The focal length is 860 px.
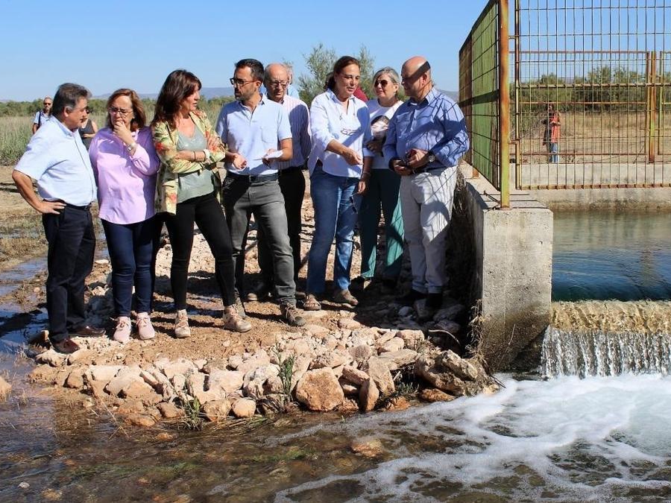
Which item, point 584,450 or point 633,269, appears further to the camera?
point 633,269

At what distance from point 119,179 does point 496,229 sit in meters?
2.65

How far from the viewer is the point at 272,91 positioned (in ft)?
22.4

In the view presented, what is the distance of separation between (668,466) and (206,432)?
263cm

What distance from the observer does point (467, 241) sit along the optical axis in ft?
24.2

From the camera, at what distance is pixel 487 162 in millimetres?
7244

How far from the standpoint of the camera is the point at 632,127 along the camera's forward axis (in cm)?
1082

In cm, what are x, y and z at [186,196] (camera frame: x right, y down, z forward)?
(-104, -39, 609)

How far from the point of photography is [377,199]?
23.6ft

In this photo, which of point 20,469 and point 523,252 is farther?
point 523,252

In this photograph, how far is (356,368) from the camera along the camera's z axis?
5703 mm

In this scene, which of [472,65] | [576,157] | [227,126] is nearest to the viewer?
[227,126]

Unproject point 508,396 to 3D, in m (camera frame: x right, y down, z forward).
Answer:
(1.16, 0.98, 5.73)

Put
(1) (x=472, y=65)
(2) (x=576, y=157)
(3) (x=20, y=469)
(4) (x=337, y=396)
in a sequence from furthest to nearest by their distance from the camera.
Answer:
(2) (x=576, y=157), (1) (x=472, y=65), (4) (x=337, y=396), (3) (x=20, y=469)

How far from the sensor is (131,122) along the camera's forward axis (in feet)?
20.2

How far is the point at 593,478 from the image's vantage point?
178 inches

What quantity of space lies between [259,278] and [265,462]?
3019mm

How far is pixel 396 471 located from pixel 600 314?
8.05ft

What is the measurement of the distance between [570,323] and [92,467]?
11.3 ft

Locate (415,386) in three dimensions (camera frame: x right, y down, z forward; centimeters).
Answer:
(54, 91, 576)

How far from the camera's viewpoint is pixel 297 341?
612 centimetres

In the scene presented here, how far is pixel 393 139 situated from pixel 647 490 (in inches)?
128

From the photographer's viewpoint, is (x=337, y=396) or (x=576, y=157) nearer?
(x=337, y=396)
